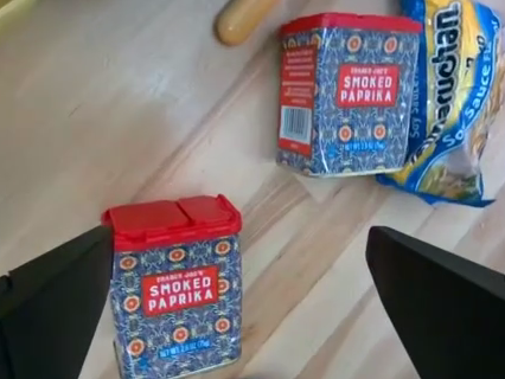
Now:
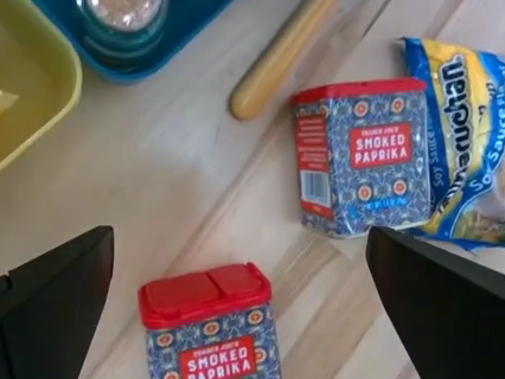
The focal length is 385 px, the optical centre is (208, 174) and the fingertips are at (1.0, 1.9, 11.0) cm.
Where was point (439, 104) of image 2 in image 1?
[428, 53]
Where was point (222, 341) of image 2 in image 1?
[187, 269]
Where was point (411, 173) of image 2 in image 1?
[393, 119]
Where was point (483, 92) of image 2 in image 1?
[473, 45]
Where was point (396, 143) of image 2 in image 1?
[383, 86]
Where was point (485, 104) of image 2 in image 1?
[473, 57]
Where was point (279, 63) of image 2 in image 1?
out of view
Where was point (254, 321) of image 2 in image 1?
[220, 251]
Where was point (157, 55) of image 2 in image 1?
out of view
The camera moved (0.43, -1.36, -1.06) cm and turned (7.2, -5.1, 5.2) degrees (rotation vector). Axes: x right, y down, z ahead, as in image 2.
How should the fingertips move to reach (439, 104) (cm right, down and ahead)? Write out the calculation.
Same point in image 1: (428, 53)
Lens distortion: small
Corrected for the turn = (428, 53) rotated by (-7.2, 5.1, -5.2) degrees = (457, 78)
Shift in y = 78 - 104 = -26 px
Pixels from centre = 78 - 174 = -96 px
Depth = (focal length * move down - pixels from centre * move ahead) / shift = (385 * (-1.36) - (-96) * (-1.06)) / (-26) = (-523.6 - 101.76) / (-26) = -625.36 / (-26) = 24.1 cm
Right of the camera = (x - centre x) * depth / focal length = (439 - 208) * 24.1 / 385 = 14.5 cm
Down from the camera = (y - centre y) * depth / focal length = (104 - 174) * 24.1 / 385 = -4.4 cm
From the fingertips = (right, down, depth) - fingertips = (14.5, -4.4, 24.1) - (1.0, 1.9, 11.0) = (13.5, -6.3, 13.1) cm
Would the fingertips close on that exact spot? no
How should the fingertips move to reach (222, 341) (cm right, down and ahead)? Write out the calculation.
Same point in image 1: (187, 269)
Lens distortion: small
Corrected for the turn = (187, 269) rotated by (-7.2, 5.1, -5.2) degrees = (232, 322)
Shift in y = 322 - 341 = -19 px
Pixels from centre = 322 - 174 = 148 px
Depth = (focal length * move down - pixels from centre * move ahead) / shift = (385 * (-1.36) - 148 * (-1.06)) / (-19) = (-523.6 - (-156.88)) / (-19) = -366.72 / (-19) = 19.3 cm
Right of the camera = (x - centre x) * depth / focal length = (222 - 208) * 19.3 / 385 = 0.7 cm
Down from the camera = (y - centre y) * depth / focal length = (341 - 174) * 19.3 / 385 = 8.4 cm
From the fingertips = (right, down, depth) - fingertips = (0.7, 8.4, 19.3) - (1.0, 1.9, 11.0) = (-0.3, 6.5, 8.3) cm
Would the fingertips close on that exact spot? no
